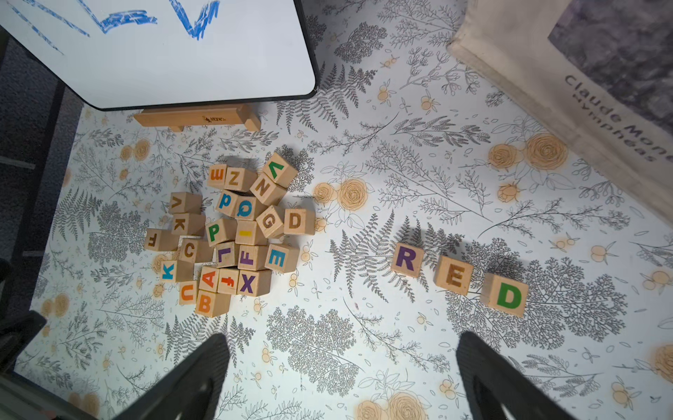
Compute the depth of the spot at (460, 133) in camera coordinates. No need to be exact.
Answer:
approximately 11 inches
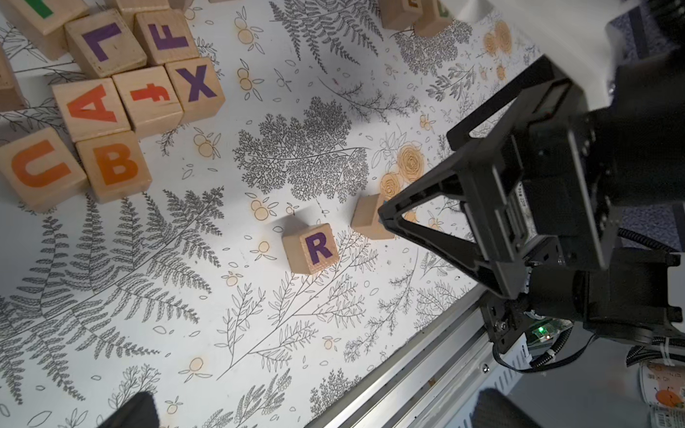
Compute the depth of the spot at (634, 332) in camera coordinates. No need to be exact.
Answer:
approximately 14 inches
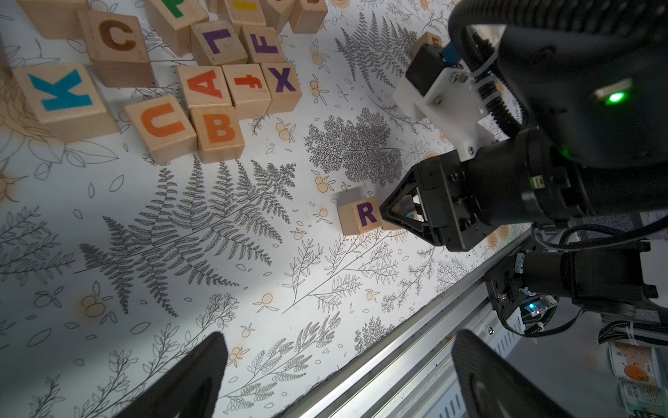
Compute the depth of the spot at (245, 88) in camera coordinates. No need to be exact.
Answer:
approximately 7 inches
